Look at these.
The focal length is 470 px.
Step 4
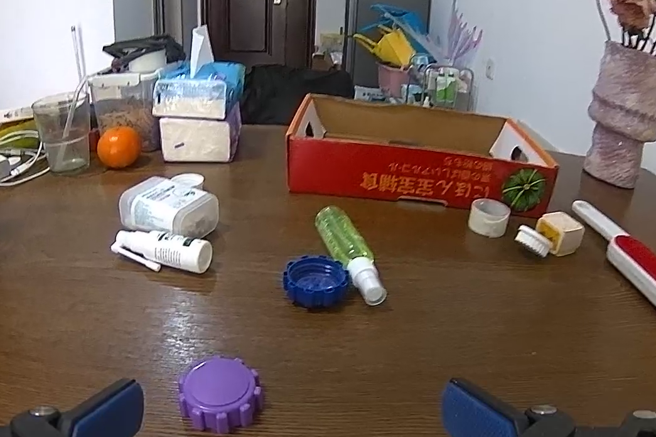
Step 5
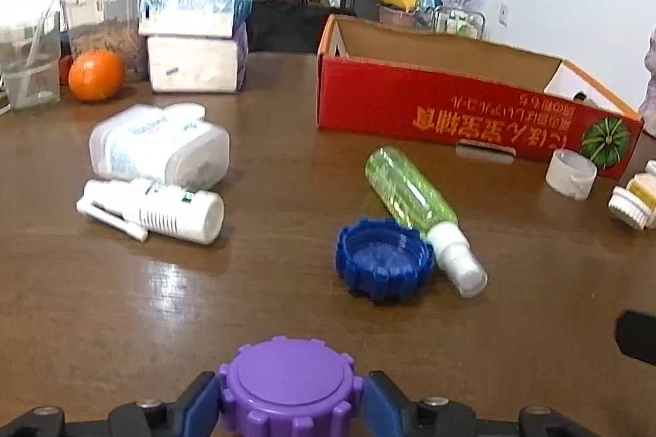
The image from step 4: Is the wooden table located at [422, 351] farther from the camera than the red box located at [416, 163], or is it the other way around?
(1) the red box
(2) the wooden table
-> 1
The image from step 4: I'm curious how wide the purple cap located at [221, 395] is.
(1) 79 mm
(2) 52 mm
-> 2
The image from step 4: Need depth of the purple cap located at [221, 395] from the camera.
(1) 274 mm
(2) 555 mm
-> 1
